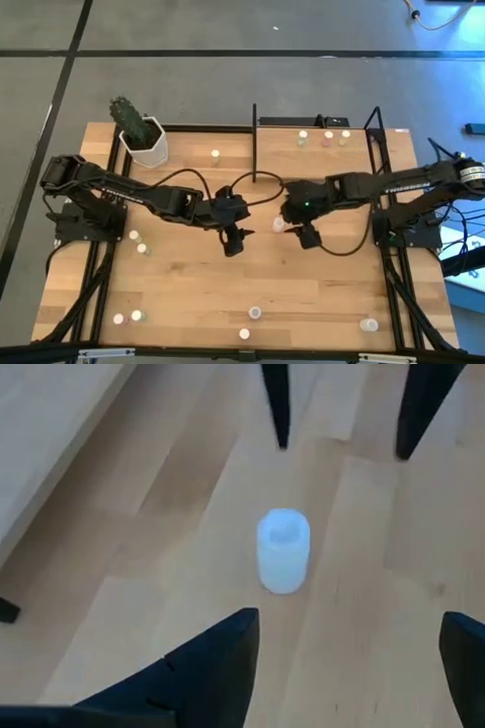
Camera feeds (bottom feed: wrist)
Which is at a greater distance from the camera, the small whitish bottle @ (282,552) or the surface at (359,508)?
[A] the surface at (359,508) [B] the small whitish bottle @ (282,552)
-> [A] the surface at (359,508)
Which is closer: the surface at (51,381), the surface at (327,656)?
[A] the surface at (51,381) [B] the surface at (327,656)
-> [B] the surface at (327,656)
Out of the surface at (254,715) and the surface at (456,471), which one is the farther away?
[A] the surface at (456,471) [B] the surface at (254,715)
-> [A] the surface at (456,471)
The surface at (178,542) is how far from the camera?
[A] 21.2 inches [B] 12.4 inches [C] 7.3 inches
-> [B] 12.4 inches
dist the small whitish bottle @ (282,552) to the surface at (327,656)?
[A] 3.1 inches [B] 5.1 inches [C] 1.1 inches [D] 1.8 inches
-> [A] 3.1 inches
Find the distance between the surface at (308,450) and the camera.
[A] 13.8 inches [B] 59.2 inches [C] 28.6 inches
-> [A] 13.8 inches
